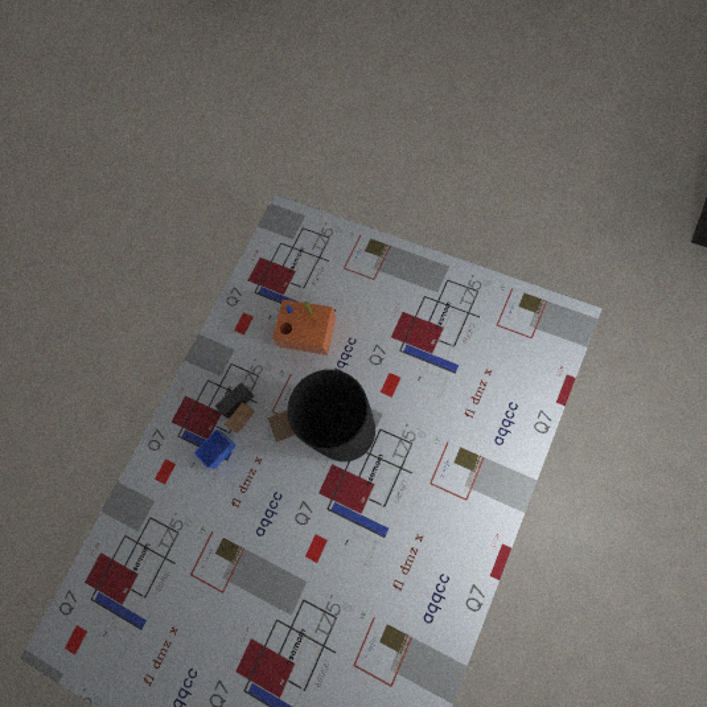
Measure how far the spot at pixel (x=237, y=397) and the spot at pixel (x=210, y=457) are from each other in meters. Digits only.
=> 0.132
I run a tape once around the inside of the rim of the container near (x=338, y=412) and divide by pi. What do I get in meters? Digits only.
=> 0.124
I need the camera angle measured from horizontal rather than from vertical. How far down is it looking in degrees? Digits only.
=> 71
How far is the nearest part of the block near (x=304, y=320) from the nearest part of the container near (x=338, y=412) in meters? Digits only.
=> 0.097
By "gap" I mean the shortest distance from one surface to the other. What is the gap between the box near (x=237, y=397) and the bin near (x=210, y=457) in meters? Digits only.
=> 0.029
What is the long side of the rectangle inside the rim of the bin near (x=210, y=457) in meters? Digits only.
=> 0.061
